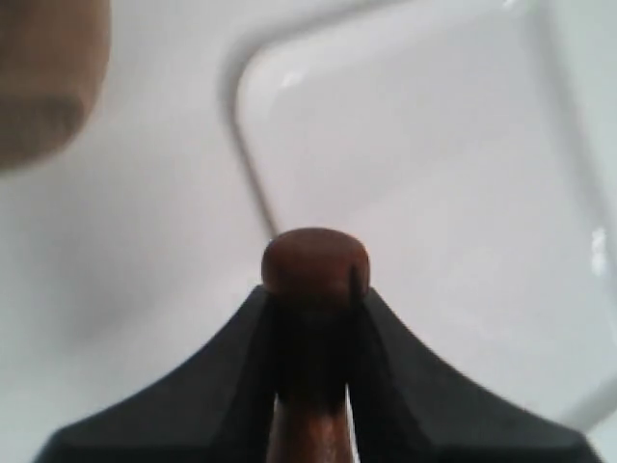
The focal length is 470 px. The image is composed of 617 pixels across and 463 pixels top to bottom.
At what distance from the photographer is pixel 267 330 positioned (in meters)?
0.092

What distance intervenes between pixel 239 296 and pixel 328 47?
14.5 centimetres

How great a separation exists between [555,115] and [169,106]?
241 millimetres

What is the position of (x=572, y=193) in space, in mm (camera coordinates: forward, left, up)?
(313, -173, 12)

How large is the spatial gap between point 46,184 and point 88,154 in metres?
0.023

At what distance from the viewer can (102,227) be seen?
232 millimetres

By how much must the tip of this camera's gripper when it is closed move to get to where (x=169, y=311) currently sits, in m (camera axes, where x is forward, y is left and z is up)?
(0.118, 0.071, -0.016)

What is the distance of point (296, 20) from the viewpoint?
263mm

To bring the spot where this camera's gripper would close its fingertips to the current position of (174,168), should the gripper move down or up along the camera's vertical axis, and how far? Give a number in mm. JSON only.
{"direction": "up", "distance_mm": 56}

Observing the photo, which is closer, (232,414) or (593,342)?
(232,414)

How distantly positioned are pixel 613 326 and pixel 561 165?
11.3cm

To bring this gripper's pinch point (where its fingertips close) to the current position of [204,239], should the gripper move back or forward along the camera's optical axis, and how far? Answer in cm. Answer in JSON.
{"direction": "forward", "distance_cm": 12.5}

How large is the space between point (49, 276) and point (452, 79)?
0.246m

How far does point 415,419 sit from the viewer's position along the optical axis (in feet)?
0.198

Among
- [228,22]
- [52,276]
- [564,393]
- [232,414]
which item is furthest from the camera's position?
[564,393]

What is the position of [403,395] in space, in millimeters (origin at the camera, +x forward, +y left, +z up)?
(68, -14, -26)

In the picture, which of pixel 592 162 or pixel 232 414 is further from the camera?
pixel 592 162

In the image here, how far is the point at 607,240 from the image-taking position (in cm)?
32.0

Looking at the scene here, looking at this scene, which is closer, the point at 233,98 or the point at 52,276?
the point at 52,276

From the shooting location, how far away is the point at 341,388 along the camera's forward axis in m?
0.071

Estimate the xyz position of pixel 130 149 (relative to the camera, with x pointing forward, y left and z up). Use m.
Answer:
(0.237, 0.088, 0.031)

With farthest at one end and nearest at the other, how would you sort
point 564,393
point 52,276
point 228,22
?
point 564,393
point 228,22
point 52,276

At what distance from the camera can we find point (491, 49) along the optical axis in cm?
30.0

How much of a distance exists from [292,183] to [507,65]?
0.530 ft

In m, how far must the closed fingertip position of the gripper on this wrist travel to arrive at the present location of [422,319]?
0.176

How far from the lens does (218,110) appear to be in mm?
250

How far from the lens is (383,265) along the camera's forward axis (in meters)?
0.275
